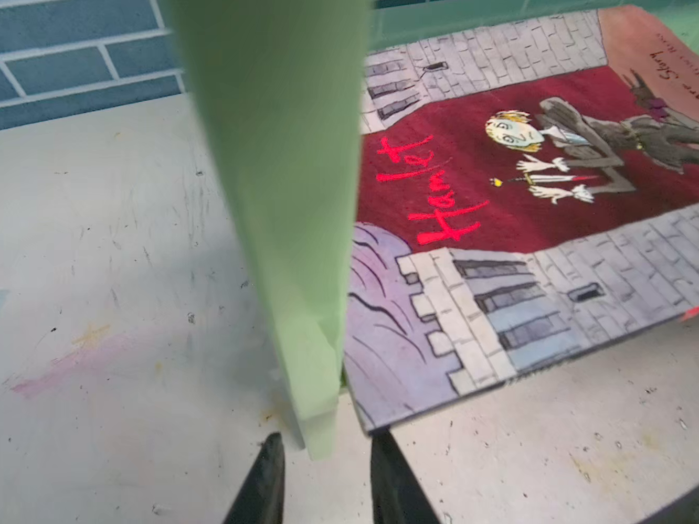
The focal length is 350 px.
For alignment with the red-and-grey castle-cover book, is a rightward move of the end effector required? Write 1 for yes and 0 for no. 1
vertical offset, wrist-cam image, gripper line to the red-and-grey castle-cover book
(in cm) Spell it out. Five centimetres up
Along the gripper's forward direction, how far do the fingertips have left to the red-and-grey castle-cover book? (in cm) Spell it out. Five centimetres
